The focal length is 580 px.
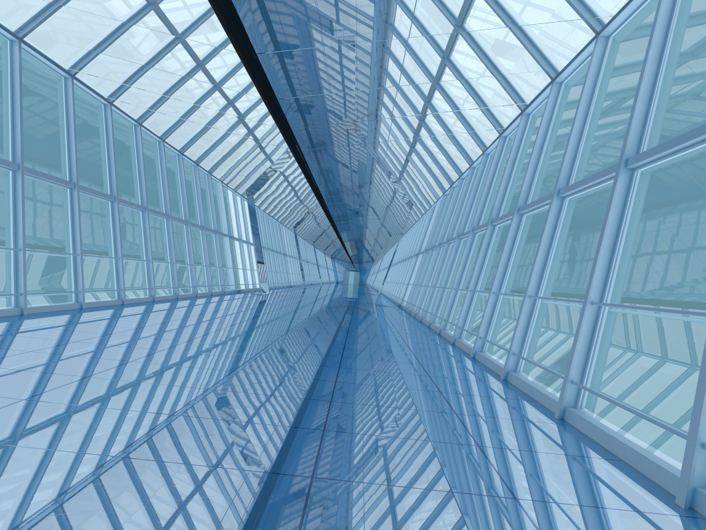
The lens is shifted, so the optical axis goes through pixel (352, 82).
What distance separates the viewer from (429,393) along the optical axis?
5.50 m

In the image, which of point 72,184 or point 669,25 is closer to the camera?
point 669,25

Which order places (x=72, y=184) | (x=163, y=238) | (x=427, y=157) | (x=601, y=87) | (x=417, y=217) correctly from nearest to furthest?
1. (x=72, y=184)
2. (x=427, y=157)
3. (x=417, y=217)
4. (x=163, y=238)
5. (x=601, y=87)

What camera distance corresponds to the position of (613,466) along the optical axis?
3.61m

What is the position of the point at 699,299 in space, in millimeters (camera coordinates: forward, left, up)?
(31155, -18491, -11567)

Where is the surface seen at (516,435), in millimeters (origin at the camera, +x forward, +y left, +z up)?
(4175, -1166, -2516)

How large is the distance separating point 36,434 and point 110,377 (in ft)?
5.94

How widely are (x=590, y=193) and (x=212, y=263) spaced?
71.7 ft

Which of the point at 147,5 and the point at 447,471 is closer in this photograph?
the point at 447,471

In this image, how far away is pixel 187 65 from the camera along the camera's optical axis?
344 inches

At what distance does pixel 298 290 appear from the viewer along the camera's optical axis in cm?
3469

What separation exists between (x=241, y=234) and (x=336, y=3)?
823 inches

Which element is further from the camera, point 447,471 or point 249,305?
point 249,305

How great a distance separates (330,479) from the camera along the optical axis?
2.90 metres

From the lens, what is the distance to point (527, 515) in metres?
2.67

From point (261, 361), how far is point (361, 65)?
3.95 metres

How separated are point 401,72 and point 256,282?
1872 cm

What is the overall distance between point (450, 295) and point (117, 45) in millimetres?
8597

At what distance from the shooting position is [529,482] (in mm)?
3141

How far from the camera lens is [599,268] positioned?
5.25 meters

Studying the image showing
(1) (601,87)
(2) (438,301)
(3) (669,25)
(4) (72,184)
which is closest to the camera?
(3) (669,25)

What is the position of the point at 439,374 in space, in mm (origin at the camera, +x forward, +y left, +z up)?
(6733, -998, -3359)

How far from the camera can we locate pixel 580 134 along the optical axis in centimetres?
769
